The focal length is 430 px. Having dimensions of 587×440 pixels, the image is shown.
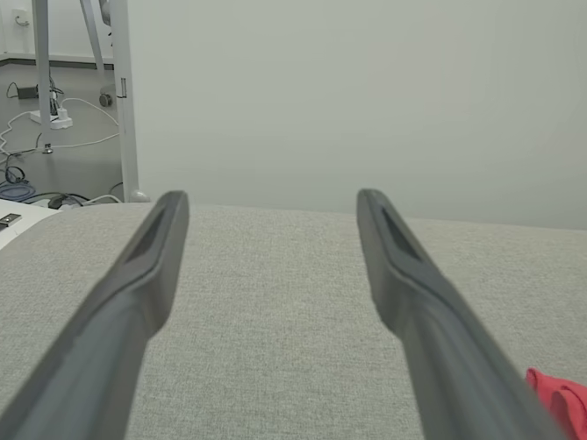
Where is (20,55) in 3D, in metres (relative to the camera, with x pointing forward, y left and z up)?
(2.666, 1.879, 1.129)

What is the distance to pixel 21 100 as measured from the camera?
2.065 metres

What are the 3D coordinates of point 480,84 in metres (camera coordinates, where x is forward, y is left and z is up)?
(0.677, -0.292, 0.214)

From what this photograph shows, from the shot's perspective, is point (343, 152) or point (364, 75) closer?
point (364, 75)

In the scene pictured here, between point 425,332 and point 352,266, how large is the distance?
0.352 meters

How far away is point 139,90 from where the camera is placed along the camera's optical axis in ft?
2.275

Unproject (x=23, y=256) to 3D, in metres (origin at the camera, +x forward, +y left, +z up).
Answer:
(0.423, 0.280, -0.039)

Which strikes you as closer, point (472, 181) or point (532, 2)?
point (532, 2)

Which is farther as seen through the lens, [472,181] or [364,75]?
[472,181]

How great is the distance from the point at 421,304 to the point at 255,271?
33.4 cm

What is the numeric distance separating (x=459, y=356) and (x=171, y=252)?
5.5 cm

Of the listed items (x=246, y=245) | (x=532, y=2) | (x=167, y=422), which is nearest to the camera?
(x=167, y=422)

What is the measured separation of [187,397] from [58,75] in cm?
284.4

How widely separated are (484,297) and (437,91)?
1.308 ft

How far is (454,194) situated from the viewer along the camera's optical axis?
0.775 metres

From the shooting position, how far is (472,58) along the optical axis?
0.656 meters

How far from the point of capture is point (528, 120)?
2.307 ft

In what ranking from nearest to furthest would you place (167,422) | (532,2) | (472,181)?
(167,422) < (532,2) < (472,181)

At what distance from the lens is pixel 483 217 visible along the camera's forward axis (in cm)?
79.6

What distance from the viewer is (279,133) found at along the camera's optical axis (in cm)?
72.7

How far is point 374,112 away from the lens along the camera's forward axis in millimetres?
703

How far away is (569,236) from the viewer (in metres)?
0.547

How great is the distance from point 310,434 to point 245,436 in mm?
40
